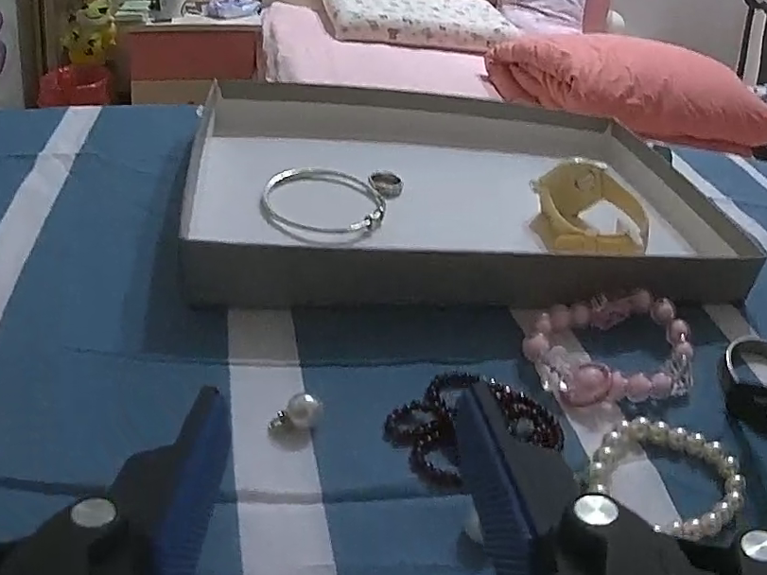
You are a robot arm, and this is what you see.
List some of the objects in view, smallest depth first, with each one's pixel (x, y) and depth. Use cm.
pearl earring: [303, 411]; 20.1 cm
dark red bead bracelet: [425, 426]; 20.6 cm
white pearl bracelet: [643, 432]; 20.9 cm
pink bead bracelet: [586, 383]; 22.3 cm
white gray tray: [458, 233]; 32.6 cm
yellow watch: [570, 187]; 34.1 cm
red nightstand: [178, 60]; 185.8 cm

